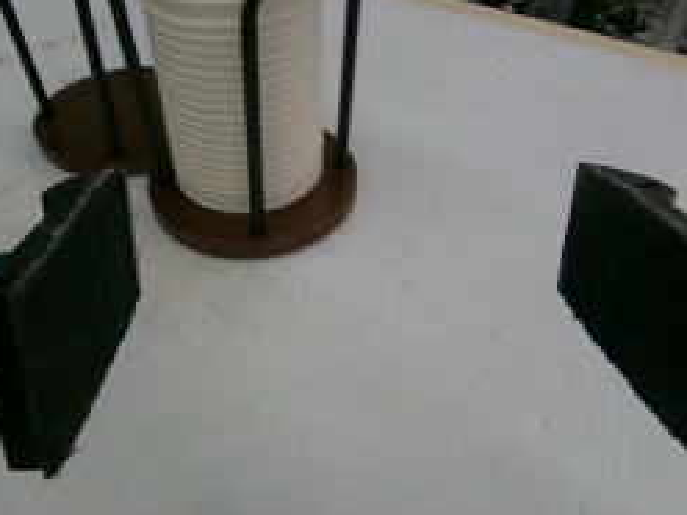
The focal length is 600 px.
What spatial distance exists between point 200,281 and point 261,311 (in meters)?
0.03

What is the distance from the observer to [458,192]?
0.32m

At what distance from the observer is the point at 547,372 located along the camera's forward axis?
23.9cm

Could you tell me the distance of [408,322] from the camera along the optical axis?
25.4 centimetres

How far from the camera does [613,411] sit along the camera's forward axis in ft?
0.75

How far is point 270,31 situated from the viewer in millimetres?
225

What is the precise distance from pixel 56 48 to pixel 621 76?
15.81 inches

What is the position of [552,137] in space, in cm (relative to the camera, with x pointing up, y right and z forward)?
(7.0, 12.1, 35.6)

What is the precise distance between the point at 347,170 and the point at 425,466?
156 mm

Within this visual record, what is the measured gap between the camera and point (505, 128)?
0.36 m

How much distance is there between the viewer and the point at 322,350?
0.24m

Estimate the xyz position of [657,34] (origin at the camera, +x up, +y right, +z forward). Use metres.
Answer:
(0.680, 0.951, 1.867)

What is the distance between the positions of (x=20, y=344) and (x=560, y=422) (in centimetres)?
19.9

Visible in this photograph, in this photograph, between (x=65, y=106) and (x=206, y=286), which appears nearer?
(x=206, y=286)

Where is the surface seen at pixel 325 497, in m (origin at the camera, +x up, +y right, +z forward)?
(-0.079, -0.006, 0.201)

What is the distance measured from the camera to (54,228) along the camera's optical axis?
0.270 ft

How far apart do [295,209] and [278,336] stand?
69mm

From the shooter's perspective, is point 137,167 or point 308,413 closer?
point 308,413

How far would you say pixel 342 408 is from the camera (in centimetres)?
22.5

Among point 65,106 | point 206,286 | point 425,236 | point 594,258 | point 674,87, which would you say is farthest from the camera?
point 674,87

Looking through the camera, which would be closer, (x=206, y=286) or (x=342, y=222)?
(x=206, y=286)

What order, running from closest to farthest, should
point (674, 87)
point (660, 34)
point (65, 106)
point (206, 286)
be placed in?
point (206, 286)
point (65, 106)
point (674, 87)
point (660, 34)

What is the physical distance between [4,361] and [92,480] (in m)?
0.15
